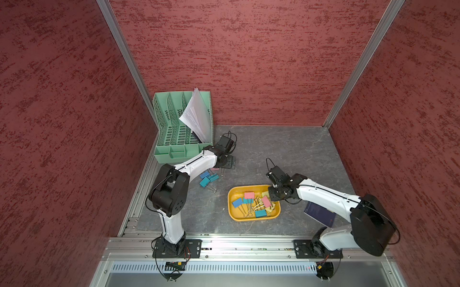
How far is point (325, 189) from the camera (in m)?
0.541
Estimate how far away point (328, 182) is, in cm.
97.4
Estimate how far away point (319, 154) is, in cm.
108.8
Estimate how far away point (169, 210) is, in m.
0.488
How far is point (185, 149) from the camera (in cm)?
102.3
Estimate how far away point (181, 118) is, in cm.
89.8
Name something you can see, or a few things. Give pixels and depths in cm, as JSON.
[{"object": "white paper stack", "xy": [197, 113], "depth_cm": 95.0}, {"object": "green plastic file organizer", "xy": [175, 138], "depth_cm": 113.4}]
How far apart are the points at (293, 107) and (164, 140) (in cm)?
87.8
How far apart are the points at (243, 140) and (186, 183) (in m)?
0.703
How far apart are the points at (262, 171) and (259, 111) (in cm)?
41.4
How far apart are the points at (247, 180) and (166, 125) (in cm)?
67.7
